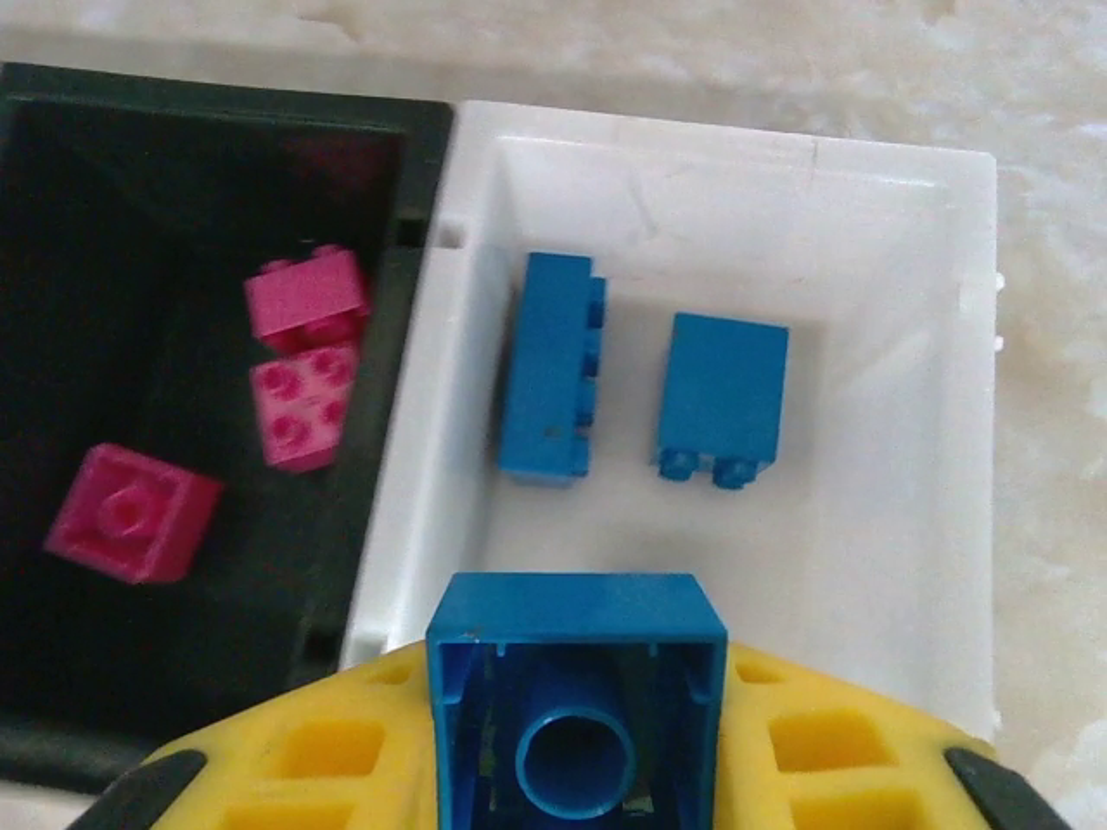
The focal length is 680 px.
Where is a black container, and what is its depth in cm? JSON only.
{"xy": [151, 191], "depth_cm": 20.2}
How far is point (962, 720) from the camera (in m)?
0.123
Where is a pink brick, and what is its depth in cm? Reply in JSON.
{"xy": [135, 510], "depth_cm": 19.8}
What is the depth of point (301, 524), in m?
0.214
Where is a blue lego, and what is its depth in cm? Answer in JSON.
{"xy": [578, 682], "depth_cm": 7.6}
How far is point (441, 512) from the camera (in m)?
0.151
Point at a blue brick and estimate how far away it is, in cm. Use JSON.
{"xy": [559, 319], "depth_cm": 18.9}
